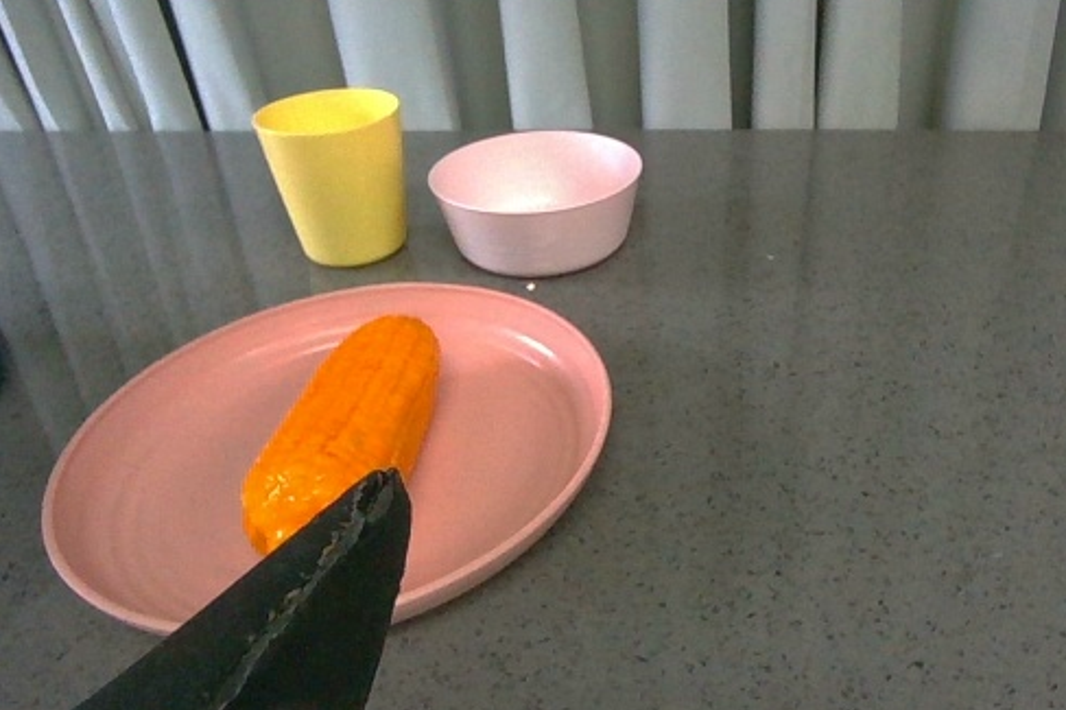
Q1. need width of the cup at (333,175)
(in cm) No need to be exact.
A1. roughly 7 cm

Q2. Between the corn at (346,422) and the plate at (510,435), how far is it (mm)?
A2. roughly 76 mm

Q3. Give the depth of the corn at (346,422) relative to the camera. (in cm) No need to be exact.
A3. roughly 30 cm

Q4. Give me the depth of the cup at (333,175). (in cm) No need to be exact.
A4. roughly 46 cm

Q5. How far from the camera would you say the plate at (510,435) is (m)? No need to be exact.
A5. roughly 0.36 m

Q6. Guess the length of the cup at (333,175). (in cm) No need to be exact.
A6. roughly 11 cm

